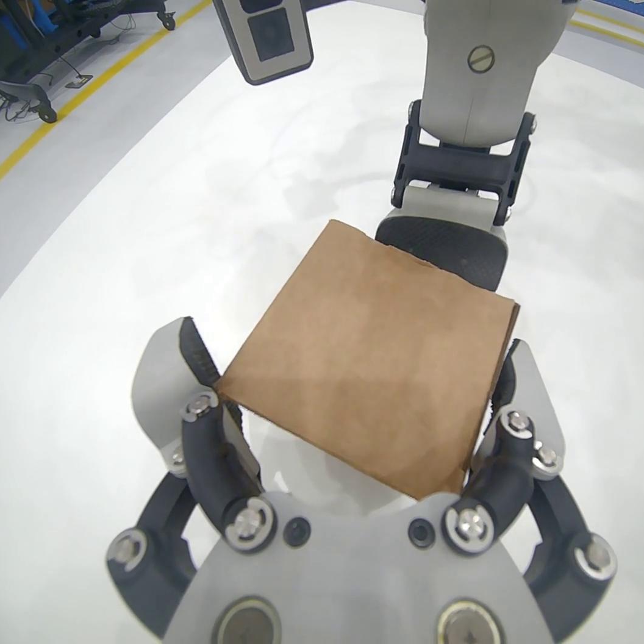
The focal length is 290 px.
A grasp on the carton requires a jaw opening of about 80 millimeters.
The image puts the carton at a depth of 94 millimeters.
